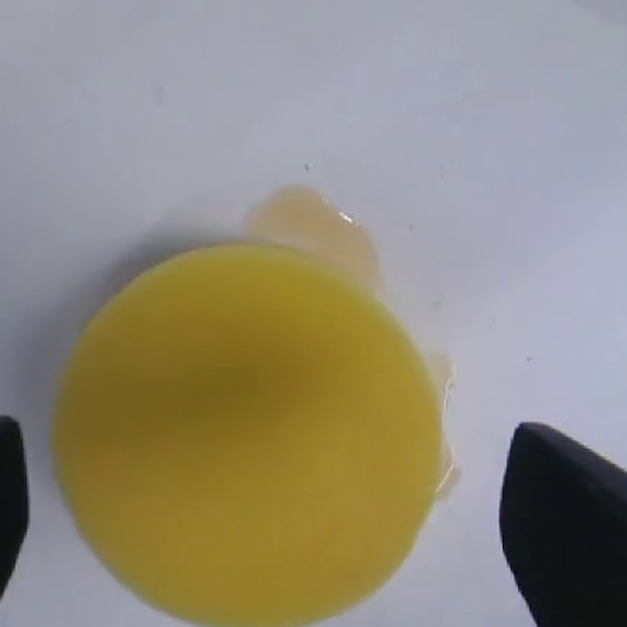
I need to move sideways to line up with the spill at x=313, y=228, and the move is 1.6 cm to the right.
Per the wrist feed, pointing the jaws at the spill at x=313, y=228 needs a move up.
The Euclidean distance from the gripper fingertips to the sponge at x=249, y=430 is 5.5 cm.
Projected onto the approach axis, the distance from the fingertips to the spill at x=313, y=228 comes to 9.3 cm.
